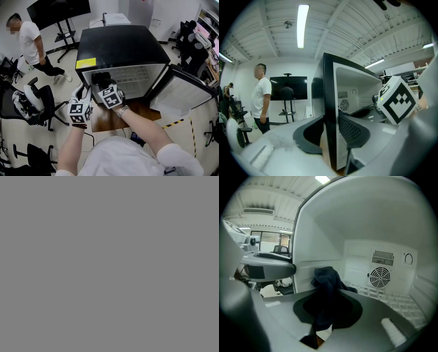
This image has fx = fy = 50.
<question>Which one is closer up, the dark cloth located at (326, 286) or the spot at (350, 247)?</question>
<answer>The dark cloth located at (326, 286).</answer>
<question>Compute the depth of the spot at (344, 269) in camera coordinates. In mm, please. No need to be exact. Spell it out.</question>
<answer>Two hundred forty-one millimetres.</answer>
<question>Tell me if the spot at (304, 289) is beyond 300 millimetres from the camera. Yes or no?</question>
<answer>No.</answer>
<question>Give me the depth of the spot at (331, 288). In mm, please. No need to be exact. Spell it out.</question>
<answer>Ninety-two millimetres.</answer>
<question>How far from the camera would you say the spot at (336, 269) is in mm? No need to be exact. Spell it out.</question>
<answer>Two hundred nine millimetres.</answer>
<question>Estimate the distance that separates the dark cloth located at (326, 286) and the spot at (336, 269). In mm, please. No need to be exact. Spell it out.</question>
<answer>One hundred twenty millimetres.</answer>
